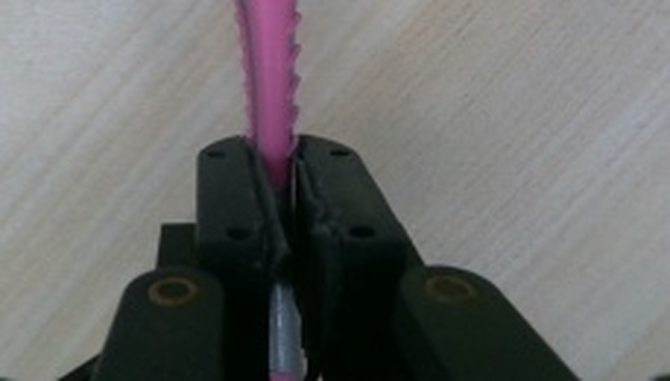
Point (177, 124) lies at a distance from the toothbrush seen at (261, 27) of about four centimetres.
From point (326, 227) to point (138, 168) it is six centimetres.
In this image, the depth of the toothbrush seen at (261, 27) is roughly nine centimetres.
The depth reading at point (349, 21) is thirteen centimetres.
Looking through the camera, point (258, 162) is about nine centimetres away.
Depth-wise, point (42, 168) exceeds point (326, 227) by four centimetres.
